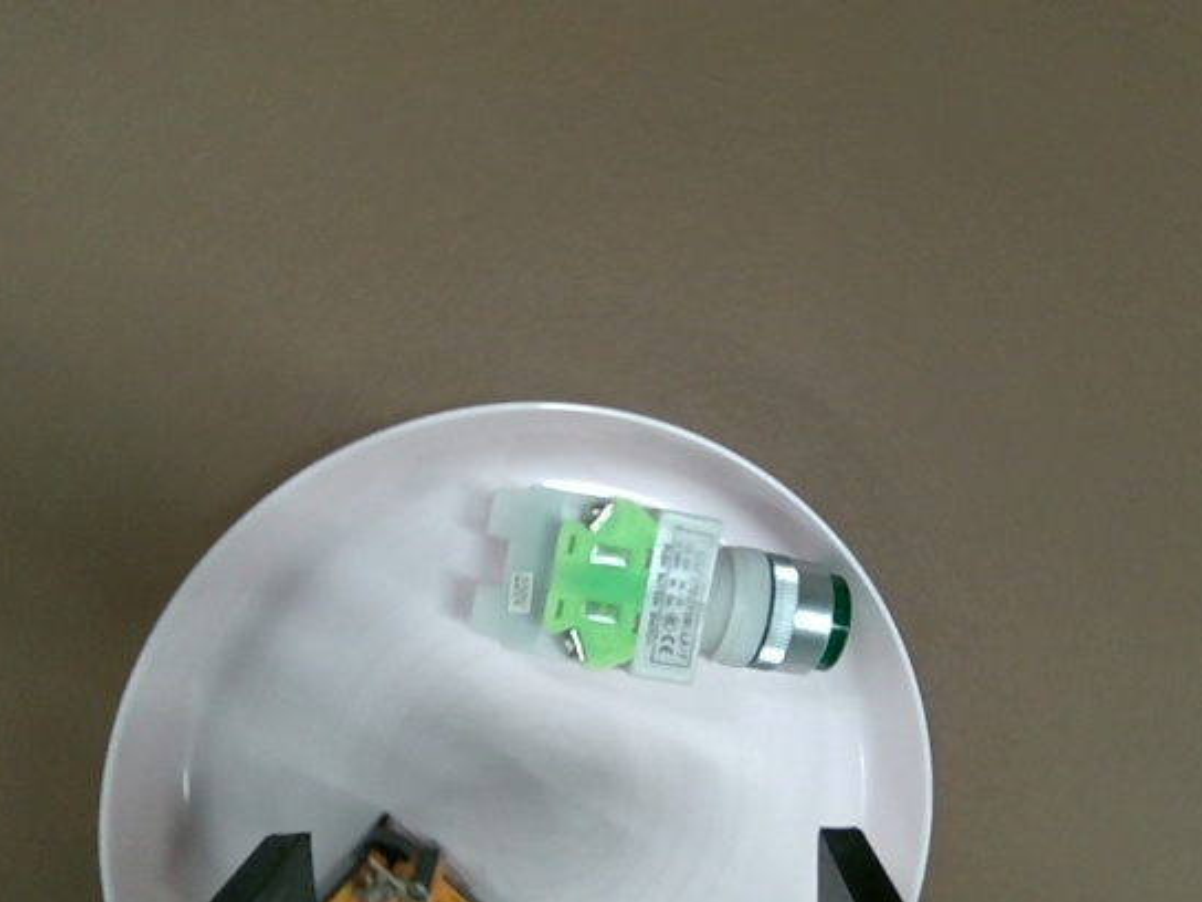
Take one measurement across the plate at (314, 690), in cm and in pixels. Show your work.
True span ≈ 18.0 cm
Opposite edges: (158, 624), (928, 815)
Apparent span = √((928 − 158)² + (815 − 624)²) = 793 px
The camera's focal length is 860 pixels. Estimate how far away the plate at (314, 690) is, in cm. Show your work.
Depth = focal length × true span / apparent span = 860 × 18.0 / 793 = 19.5 cm
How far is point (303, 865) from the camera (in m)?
0.147
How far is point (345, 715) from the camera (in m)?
0.198
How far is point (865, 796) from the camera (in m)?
0.211
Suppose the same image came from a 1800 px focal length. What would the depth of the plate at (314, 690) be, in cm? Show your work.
Depth = focal length × true span / apparent span = 1800 × 18.0 / 793 = 40.9 cm
